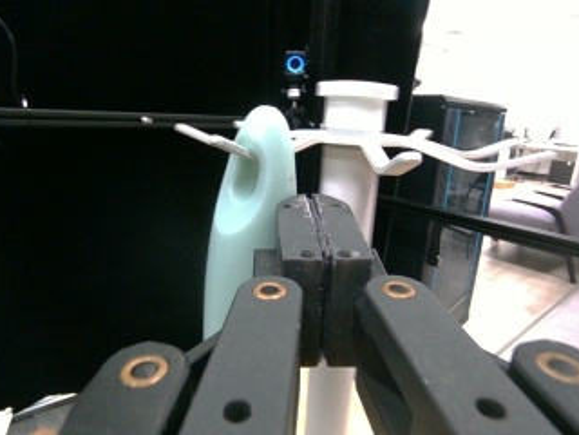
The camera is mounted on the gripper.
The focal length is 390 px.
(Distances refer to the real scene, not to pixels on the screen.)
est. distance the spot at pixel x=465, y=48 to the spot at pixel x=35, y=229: 16 ft
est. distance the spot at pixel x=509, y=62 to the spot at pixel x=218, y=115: 14 ft
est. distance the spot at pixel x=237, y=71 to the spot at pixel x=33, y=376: 4 ft
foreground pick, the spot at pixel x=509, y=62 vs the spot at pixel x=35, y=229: the spot at pixel x=35, y=229
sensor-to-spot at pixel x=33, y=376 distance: 4 ft
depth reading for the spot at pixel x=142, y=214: 4 ft
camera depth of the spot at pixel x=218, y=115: 4 ft
